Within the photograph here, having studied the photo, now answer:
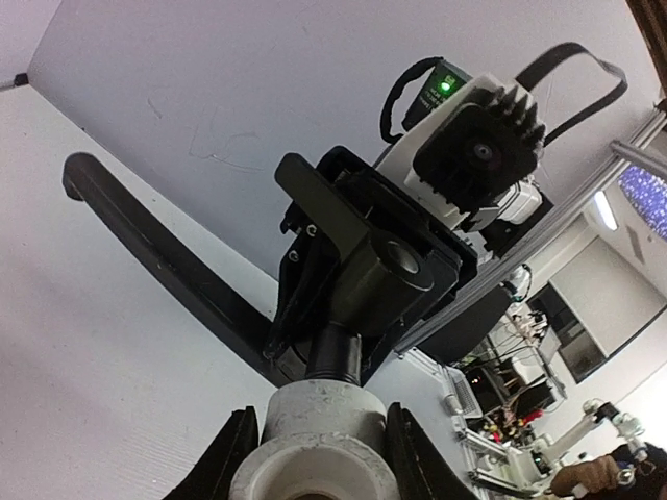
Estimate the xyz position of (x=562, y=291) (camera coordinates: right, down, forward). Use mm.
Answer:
(3901, 780, 4904)

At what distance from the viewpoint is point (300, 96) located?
559mm

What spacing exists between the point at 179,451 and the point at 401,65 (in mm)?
631

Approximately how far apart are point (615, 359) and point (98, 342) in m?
5.340

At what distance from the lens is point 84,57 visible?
490 millimetres

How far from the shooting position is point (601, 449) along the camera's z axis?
90.88 inches

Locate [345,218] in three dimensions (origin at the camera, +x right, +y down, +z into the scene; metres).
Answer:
(0.008, -0.009, 0.131)

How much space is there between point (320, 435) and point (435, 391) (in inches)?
35.03

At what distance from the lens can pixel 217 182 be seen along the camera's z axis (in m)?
0.627

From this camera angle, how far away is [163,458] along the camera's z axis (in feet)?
0.961

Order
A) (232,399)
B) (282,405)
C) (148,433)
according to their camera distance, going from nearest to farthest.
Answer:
(282,405)
(148,433)
(232,399)

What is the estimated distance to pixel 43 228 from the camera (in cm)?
35.3

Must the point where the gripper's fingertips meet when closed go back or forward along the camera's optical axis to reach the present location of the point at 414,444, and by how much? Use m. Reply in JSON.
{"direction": "back", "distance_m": 0.023}

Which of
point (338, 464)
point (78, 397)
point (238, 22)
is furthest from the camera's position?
point (238, 22)

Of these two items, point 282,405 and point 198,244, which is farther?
point 198,244

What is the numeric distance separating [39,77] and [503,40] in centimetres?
88.4

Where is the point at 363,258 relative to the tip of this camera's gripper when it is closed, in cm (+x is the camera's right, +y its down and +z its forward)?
(1.3, -4.7, 2.6)

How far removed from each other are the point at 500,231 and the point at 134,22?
67.7 cm

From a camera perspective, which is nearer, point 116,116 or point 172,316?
point 172,316

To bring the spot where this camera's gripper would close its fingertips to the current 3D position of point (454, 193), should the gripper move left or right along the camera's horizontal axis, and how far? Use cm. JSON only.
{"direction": "right", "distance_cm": 5.3}

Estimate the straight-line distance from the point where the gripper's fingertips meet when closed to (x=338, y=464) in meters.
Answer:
0.027

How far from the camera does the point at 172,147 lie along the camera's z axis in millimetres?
589

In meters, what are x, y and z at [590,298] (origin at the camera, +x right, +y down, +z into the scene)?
(4.028, 0.830, 4.303)

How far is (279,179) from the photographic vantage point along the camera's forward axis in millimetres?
143

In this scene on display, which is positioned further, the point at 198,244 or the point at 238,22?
the point at 198,244

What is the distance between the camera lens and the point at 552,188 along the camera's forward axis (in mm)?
640

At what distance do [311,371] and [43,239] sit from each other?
419 millimetres
